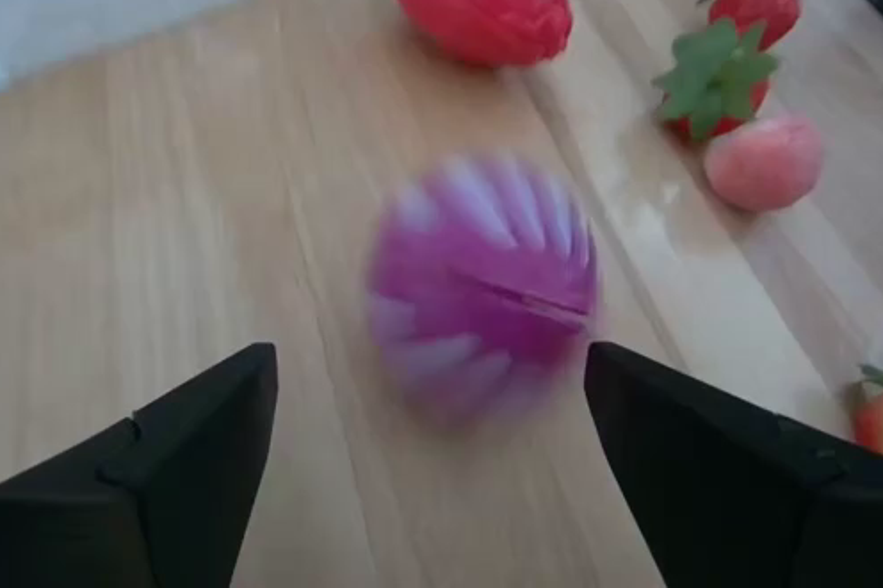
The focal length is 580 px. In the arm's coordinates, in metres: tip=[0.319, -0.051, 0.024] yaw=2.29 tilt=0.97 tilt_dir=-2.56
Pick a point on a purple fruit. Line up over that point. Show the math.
Purple fruit: pixel (483, 285)
Going straight down, the gripper lands at: (399, 433)
Error right in the image ≈ 0.009 m
Error up in the image ≈ 0.018 m
Image right, in the arm's axes = (cos(yaw), sin(yaw)) = (cos(2.29), sin(2.29)) = (-0.659, 0.752)
Image up, in the arm's axes = (-sin(yaw), cos(yaw)) = (-0.752, -0.659)
Move = error right * image right + error up * image up = 0.009 * (-0.659, 0.752) + 0.018 * (-0.752, -0.659) = (-0.019, -0.005) m
New position = tip + move = (0.319, -0.051) + (-0.019, -0.005) = (0.300, -0.056) m
Length of the move = sqrt((-0.019)^2 + (-0.005)^2) = 0.01965 m
Lined up already (within 0.02 m)? 0.01965 < 0.02, so yes
